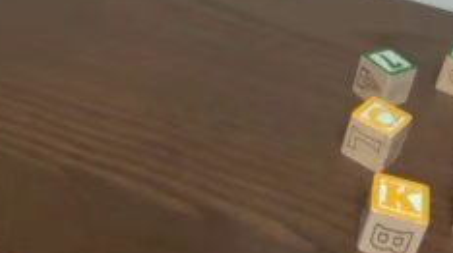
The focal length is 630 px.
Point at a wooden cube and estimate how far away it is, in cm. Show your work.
Pixel: (399, 201)
Edges: (365, 210), (427, 227)
Apparent span = √((427 − 365)² + (227 − 210)²) = 64 px
Real span ≈ 3.2 cm
Depth = focal length × real span / apparent span = 630 × 3.2 / 64 = 31.5 cm
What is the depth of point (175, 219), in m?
0.321
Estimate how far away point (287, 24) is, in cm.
52.5
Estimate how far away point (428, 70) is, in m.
0.505
